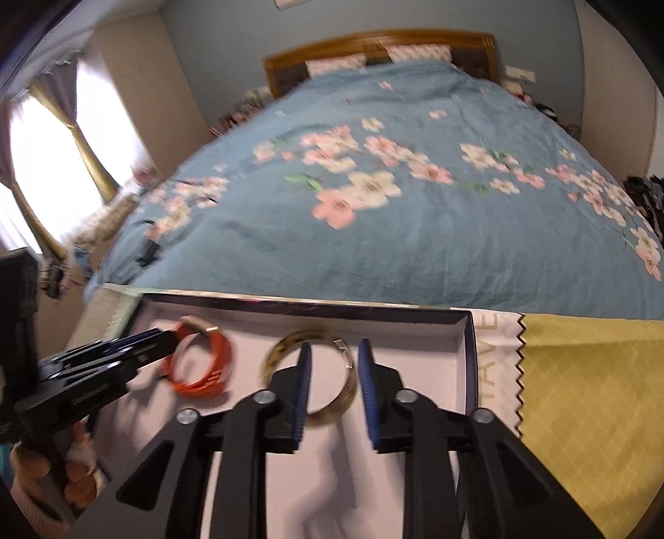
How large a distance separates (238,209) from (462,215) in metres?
0.372

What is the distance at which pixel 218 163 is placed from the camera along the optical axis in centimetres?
85.3

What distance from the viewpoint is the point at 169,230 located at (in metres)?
0.596

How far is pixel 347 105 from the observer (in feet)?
2.477

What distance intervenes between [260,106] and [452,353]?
255.1cm

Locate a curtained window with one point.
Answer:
(50, 173)

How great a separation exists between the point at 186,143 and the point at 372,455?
280.9cm

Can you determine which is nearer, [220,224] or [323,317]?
[323,317]

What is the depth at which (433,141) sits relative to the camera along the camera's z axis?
0.537 m

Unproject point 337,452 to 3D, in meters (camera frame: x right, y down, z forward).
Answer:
(0.002, 0.095, 0.124)

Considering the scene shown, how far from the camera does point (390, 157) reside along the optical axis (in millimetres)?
464

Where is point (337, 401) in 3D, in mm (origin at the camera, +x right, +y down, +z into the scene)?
(2, 67, 140)

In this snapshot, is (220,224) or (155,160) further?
(155,160)

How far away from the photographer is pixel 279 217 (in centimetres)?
37.9

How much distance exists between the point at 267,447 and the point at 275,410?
1.3cm

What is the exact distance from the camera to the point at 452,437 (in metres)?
0.062

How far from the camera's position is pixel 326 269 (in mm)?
331

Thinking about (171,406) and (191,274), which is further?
(191,274)
